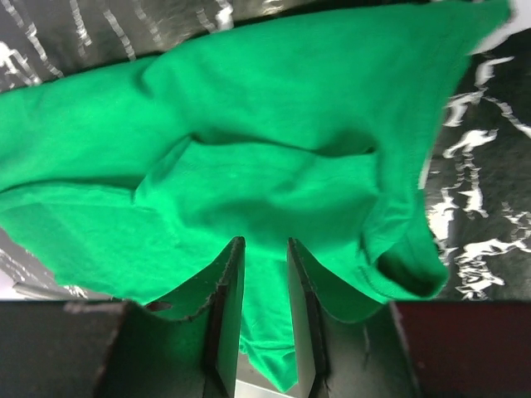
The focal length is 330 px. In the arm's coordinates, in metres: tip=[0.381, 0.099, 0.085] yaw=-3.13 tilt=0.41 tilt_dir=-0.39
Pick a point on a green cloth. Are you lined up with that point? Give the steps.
Green cloth: pixel (271, 132)
Where the gripper would land: (304, 172)
Gap right in the image ≈ -0.023 m
Gap up in the image ≈ 0.018 m
Image right, in the arm's axes = (cos(yaw), sin(yaw)) = (cos(-3.13), sin(-3.13)) = (-1.000, -0.012)
Image up, in the arm's axes = (-sin(yaw), cos(yaw)) = (0.012, -1.000)
Move = gap right · image right + gap up · image up = -0.023 · (-1.000, -0.012) + 0.018 · (0.012, -1.000) = (0.023, -0.018) m
Target = tip + move = (0.381, 0.099) + (0.023, -0.018) = (0.404, 0.081) m
Length of the move = √(0.023² + (-0.018)²) = 0.029 m
Lined up (within 0.02 m)? 0.029 ≥ 0.02, so no
